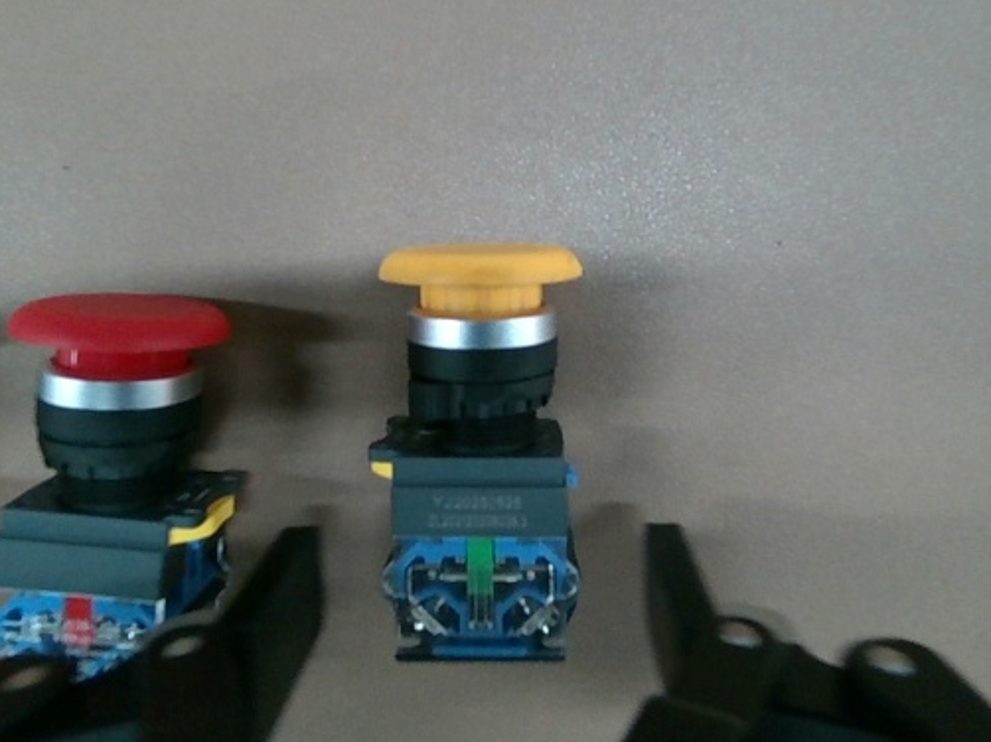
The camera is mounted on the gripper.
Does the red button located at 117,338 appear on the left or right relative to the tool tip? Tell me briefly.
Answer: Left, that's it.
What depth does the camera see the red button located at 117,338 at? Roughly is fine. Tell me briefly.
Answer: Roughly 0.14 meters from the viewpoint.
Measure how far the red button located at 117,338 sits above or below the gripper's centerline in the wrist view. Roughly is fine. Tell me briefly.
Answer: Roughly 0.05 meters up.
